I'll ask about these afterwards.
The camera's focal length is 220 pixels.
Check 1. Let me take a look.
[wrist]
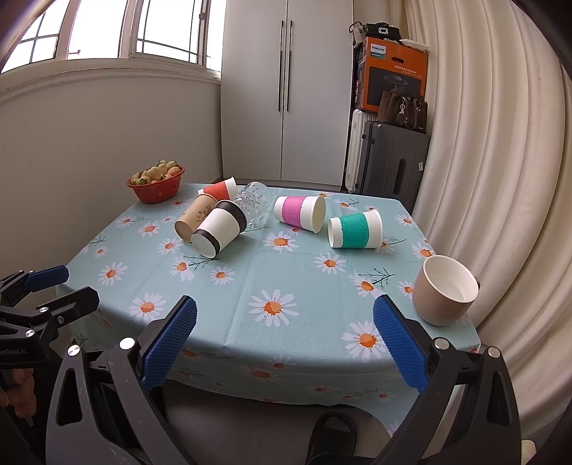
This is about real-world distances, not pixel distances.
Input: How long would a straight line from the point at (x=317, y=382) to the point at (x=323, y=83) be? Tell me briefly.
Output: Best guess: 170.9cm.
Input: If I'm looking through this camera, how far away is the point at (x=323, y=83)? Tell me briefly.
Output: Maybe 129.9cm.
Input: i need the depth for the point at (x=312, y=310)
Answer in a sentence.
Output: It's 28.5cm away.
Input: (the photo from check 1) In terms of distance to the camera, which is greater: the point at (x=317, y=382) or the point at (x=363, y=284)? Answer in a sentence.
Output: The point at (x=363, y=284) lies farther out.
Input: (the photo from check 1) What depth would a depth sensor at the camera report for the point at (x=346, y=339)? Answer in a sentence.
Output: I'd say 24.5cm.
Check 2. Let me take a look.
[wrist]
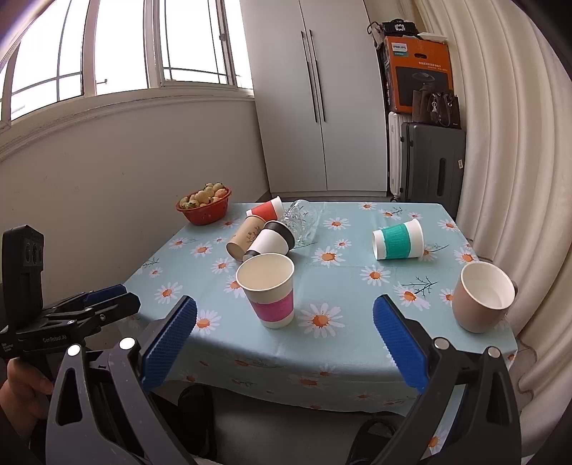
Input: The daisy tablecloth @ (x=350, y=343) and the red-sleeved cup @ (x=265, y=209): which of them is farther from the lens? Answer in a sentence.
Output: That's the red-sleeved cup.
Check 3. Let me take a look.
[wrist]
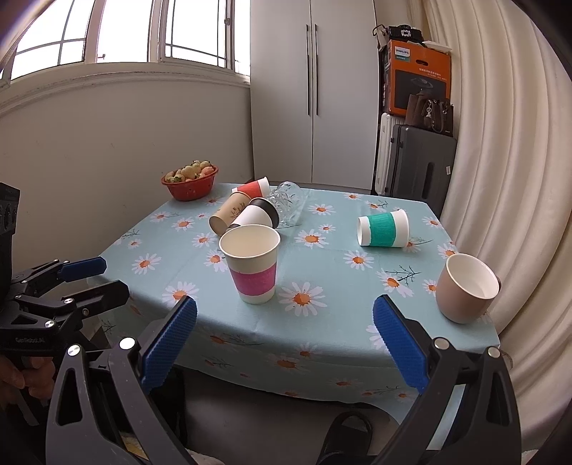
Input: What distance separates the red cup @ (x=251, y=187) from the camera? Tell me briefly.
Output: 52.3cm.
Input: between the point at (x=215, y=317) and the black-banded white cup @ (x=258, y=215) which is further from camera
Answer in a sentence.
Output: The black-banded white cup @ (x=258, y=215) is the farther one.
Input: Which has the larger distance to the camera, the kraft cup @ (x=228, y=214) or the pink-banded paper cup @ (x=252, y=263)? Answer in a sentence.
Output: That's the kraft cup.
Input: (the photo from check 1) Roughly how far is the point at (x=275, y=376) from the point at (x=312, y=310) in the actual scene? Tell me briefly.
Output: roughly 10.7cm
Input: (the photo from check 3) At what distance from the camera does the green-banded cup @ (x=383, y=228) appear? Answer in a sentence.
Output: I'd say 36.4cm.
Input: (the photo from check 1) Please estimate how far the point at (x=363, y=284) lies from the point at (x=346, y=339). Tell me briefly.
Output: Somewhere around 10.7cm.
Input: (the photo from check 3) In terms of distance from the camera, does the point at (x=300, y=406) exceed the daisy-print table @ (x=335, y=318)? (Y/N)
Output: Y.
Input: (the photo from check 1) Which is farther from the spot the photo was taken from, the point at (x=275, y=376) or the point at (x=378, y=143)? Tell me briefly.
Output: Looks like the point at (x=378, y=143).
